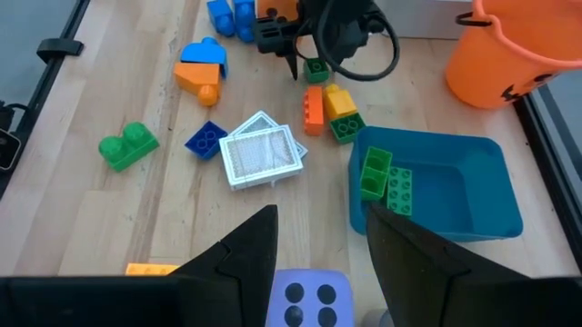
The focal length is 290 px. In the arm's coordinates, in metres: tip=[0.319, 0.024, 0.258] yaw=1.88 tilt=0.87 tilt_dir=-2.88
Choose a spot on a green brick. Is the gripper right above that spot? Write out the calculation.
Green brick: pixel (316, 67)
Where the gripper would land: (293, 282)
Gap right in the image: about 0.040 m
Gap up in the image: about 0.320 m
Image right, in the arm's axes = (cos(yaw), sin(yaw)) = (cos(1.88), sin(1.88)) = (-0.304, 0.953)
Image up, in the arm's axes = (-sin(yaw), cos(yaw)) = (-0.953, -0.304)
Move = gap right * image right + gap up * image up = 0.040 * (-0.304, 0.953) + 0.320 * (-0.953, -0.304) = (-0.317, -0.059) m
Target = tip + move = (0.319, 0.024) + (-0.317, -0.059) = (0.002, -0.035) m
Distance to move = sqrt((-0.317)^2 + (-0.059)^2) = 0.322 m
Lined up (within 0.02 m)? 0.322 >= 0.02, so no
